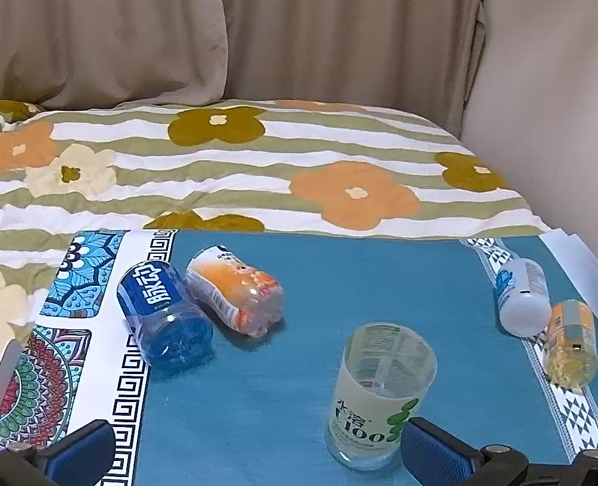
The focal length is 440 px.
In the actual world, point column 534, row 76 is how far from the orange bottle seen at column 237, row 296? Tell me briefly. Just about 1244 millimetres.
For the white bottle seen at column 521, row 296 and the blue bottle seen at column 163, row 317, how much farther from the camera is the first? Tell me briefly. By about 83 millimetres.
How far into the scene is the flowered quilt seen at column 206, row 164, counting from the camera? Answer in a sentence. It's 1049 millimetres away.
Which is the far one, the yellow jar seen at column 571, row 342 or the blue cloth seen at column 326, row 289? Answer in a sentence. I'd go with the blue cloth.
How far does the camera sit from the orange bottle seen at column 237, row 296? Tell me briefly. 381 millimetres, roughly.
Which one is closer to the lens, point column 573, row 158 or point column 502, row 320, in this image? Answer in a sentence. Point column 502, row 320 is nearer the lens.
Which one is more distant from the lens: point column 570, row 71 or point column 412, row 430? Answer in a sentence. The more distant is point column 570, row 71.
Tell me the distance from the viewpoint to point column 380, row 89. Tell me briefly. Roughly 1589 millimetres from the viewpoint.
